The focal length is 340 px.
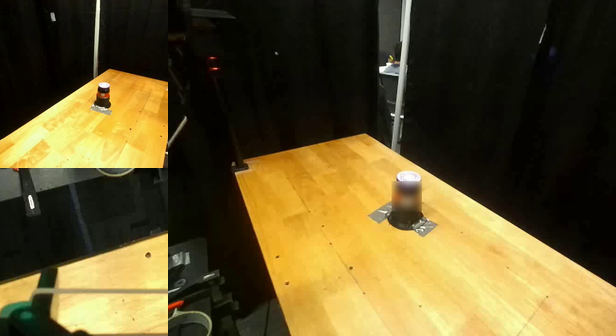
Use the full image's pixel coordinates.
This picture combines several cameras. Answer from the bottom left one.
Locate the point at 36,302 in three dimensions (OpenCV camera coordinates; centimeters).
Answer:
(-1.7, 1.8, 12.8)

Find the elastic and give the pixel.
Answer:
[160,291]

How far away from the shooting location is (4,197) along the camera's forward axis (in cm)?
50.3

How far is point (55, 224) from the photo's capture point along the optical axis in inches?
57.82

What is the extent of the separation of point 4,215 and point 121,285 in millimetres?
997

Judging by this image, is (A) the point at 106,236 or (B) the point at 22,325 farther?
(A) the point at 106,236

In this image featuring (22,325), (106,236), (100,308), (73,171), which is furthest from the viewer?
(106,236)

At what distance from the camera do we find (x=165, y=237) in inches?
21.07

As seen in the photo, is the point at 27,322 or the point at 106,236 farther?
the point at 106,236

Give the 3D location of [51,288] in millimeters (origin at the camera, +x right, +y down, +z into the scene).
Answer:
(-13, 14, 137)

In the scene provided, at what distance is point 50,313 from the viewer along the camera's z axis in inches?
4.97

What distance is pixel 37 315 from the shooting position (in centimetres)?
11.8

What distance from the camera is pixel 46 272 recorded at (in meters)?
0.151

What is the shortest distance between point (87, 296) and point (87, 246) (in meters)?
0.975

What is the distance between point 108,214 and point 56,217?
0.228m

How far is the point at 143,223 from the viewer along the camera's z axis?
1515 mm

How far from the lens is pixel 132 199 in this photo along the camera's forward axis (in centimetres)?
148.2

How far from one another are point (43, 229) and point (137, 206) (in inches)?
16.51
